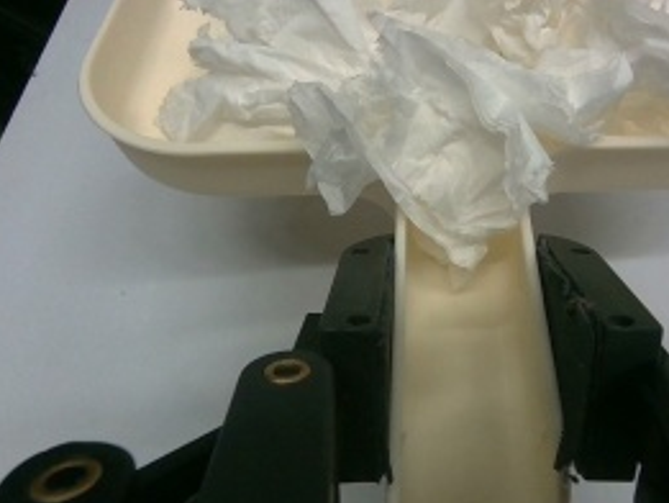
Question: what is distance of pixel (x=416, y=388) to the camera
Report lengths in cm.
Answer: 9.2 cm

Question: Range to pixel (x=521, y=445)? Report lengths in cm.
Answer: 8.2 cm

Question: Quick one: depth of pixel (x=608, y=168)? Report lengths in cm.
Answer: 10.9 cm

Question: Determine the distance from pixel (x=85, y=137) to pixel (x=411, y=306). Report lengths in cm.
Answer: 19.6 cm

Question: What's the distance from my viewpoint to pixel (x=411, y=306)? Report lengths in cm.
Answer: 10.0 cm

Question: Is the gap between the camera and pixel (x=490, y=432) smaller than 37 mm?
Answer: nope

